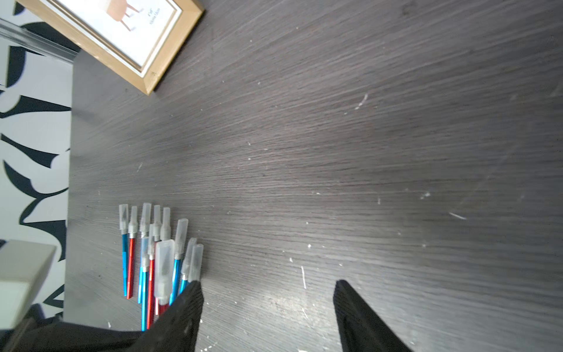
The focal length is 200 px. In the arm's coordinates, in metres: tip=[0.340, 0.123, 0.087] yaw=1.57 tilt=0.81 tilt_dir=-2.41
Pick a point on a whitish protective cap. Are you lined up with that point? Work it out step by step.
Whitish protective cap: pixel (165, 246)
Where the gripper would land if lowered straight down: (327, 255)
Error right in the picture ≈ -0.202 m
Error up in the picture ≈ -0.014 m, after correcting for the viewing angle (in raw pixels, the point is above the landing spot)
Picture right, in the arm's axes = (cos(yaw), sin(yaw)) = (cos(1.57), sin(1.57)) = (0.001, 1.000)
Picture up, in the arm's axes = (-sin(yaw), cos(yaw)) = (-1.000, 0.001)
Move = error right · picture right + error up · picture up = -0.202 · (0.001, 1.000) + (-0.014) · (-1.000, 0.001) = (0.014, -0.202) m
New position = tip + move = (0.340, 0.123) + (0.014, -0.202) = (0.354, -0.079) m
Length of the move = √(0.014² + (-0.202)²) = 0.202 m
Lined up (within 0.02 m)? 0.202 ≥ 0.02, so no
